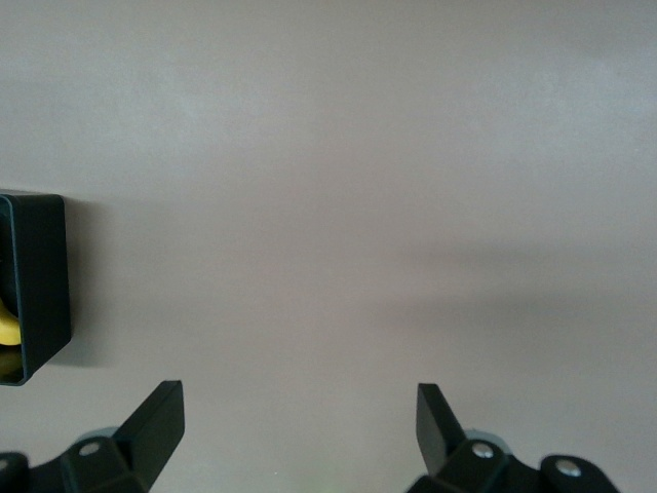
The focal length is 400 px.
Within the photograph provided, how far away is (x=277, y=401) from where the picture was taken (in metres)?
0.596

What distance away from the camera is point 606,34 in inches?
19.28

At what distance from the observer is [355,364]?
0.582 meters

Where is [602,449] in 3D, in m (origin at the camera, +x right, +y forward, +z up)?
(0.413, 0.600, -0.307)

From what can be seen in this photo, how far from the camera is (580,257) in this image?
1.787 ft

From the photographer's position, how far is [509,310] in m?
0.562

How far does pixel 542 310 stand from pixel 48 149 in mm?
717

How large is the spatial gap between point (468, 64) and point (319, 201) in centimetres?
25.8

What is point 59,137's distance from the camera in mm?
527

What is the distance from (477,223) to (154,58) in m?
0.477

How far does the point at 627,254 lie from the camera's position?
1.780 feet

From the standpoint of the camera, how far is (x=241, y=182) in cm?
53.4

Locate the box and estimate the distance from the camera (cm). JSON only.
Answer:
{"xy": [35, 288], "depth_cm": 49.1}

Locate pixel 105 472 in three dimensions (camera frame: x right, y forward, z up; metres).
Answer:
(-0.056, 0.098, -0.056)

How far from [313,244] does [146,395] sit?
34.7cm

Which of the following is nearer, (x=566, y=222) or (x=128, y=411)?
(x=566, y=222)

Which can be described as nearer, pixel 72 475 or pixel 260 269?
pixel 72 475
